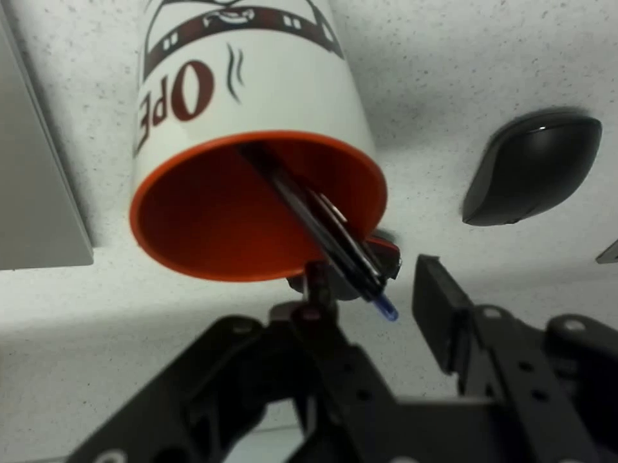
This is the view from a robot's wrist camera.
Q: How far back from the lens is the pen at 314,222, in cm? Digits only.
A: 16.9
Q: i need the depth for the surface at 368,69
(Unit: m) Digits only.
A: 0.226
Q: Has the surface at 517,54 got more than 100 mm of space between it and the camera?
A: yes
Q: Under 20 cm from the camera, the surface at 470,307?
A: yes
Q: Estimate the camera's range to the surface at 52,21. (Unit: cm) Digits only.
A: 18.1
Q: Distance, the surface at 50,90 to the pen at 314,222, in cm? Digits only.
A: 13.8
